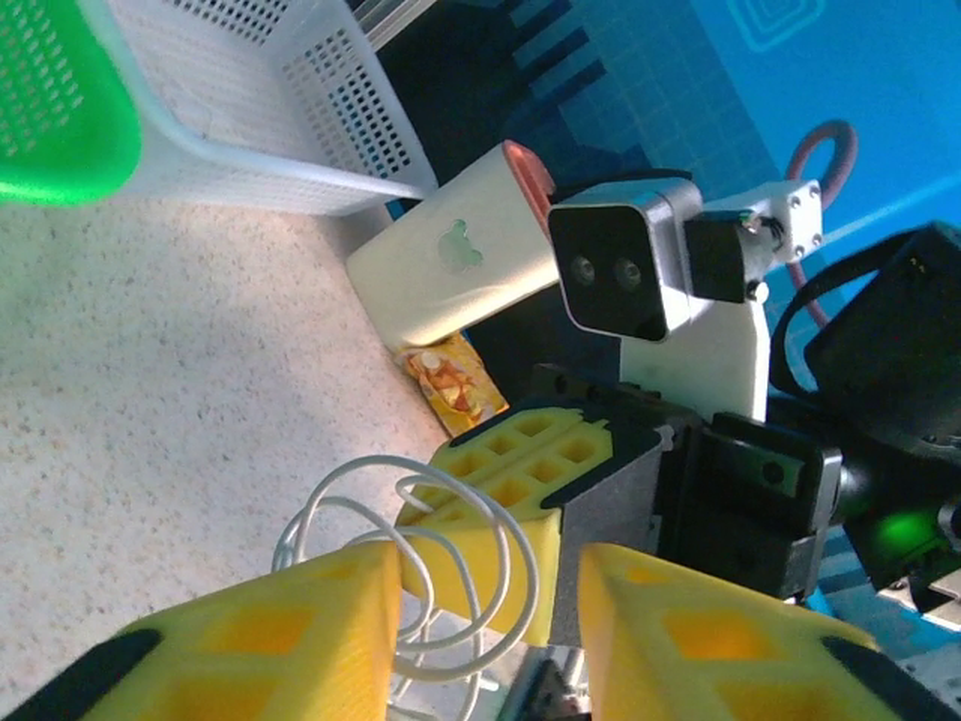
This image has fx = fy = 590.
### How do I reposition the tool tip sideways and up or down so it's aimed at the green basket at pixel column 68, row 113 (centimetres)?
21.6cm left; 5.1cm up

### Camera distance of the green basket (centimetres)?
29.5cm

